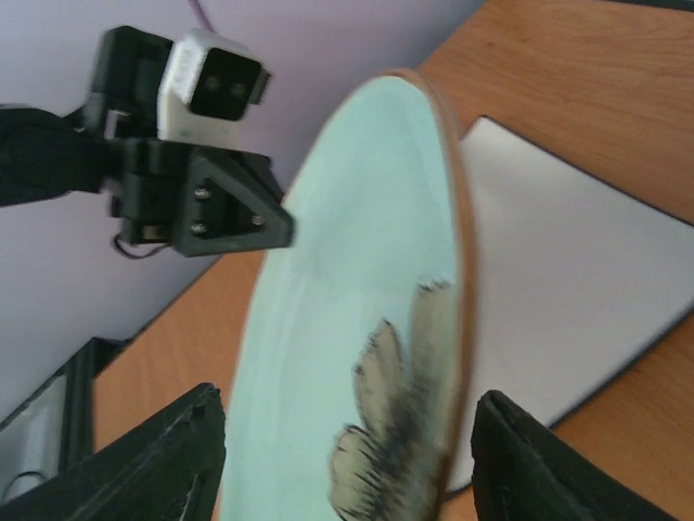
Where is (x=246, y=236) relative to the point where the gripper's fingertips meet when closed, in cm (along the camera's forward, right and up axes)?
(14.1, -5.7, 4.5)

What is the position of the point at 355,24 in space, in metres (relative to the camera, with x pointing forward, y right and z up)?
(0.505, 0.010, 0.280)

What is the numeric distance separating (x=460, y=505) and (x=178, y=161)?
26.4 centimetres

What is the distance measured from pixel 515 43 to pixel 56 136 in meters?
0.414

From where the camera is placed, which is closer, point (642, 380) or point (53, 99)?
point (642, 380)

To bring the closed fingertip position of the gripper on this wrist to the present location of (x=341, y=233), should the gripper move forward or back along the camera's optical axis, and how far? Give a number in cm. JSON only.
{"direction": "forward", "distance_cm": 8.9}

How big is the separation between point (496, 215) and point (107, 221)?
1.509 feet

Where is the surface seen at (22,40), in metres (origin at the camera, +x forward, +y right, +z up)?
(0.393, -0.303, 0.203)

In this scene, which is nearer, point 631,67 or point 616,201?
point 616,201

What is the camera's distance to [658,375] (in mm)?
231

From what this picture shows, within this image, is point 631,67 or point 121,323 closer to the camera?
point 631,67

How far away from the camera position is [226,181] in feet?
0.779

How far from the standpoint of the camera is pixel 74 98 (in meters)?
0.435

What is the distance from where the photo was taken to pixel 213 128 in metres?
0.263

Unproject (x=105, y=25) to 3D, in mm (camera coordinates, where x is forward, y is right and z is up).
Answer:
(409, -235, 227)

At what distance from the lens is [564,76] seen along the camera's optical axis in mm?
372

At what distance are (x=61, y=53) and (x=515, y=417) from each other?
509 mm

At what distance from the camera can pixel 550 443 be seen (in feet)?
0.223

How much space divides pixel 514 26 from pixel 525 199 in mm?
244

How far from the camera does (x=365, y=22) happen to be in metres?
0.509

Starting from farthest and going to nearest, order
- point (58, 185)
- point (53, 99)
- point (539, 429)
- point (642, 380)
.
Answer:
point (53, 99)
point (58, 185)
point (642, 380)
point (539, 429)

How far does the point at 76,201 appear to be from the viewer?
0.497 m

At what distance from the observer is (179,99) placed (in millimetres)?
245

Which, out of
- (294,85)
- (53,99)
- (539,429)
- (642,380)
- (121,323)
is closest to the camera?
(539,429)

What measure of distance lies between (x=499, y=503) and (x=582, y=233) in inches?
9.41

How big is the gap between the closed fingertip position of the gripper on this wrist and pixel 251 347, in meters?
0.157

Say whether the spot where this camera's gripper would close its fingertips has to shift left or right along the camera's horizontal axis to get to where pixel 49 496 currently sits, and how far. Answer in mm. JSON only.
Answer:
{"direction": "left", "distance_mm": 38}
